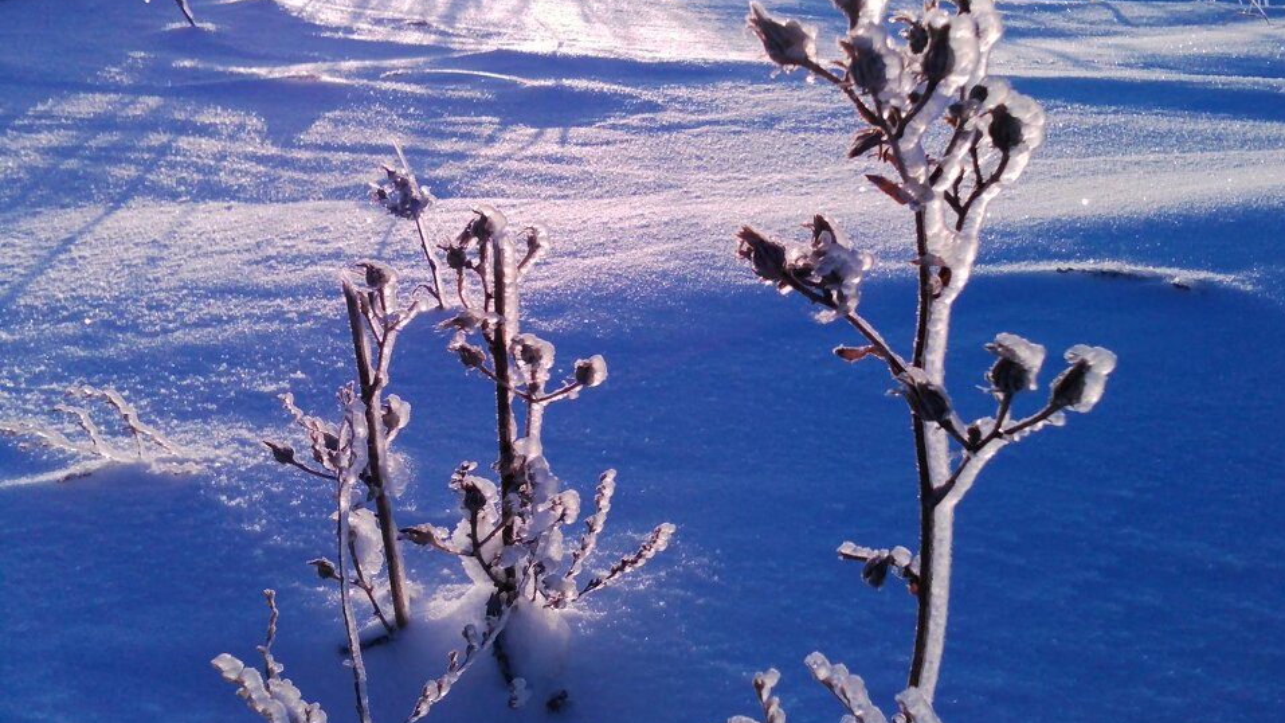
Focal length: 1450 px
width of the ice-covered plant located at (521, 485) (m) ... 0.143
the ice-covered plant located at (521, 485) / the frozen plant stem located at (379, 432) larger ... ice-covered plant
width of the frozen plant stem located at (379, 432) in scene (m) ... 0.009
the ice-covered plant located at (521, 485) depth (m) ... 0.616
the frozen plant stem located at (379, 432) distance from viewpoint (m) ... 0.627
